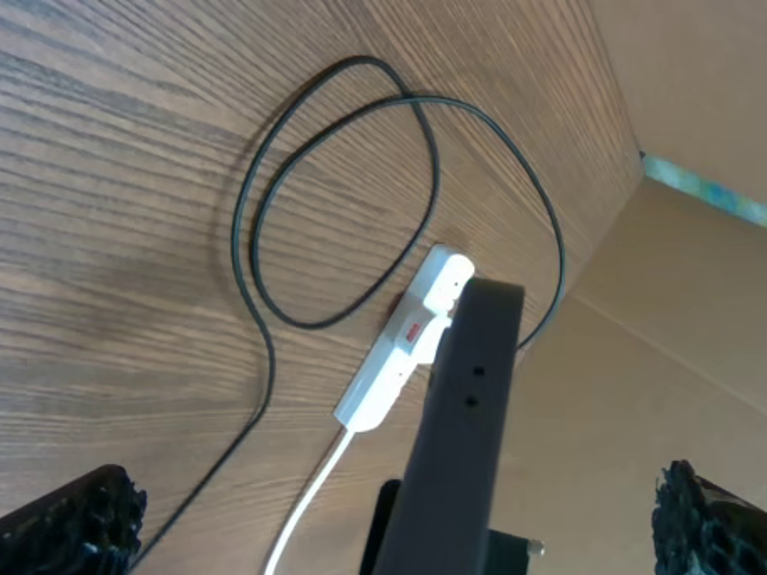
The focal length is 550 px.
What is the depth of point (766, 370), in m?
0.71
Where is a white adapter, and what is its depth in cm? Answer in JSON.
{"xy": [406, 345], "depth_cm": 50.4}
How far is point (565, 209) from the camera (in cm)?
69.7
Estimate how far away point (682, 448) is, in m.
0.75
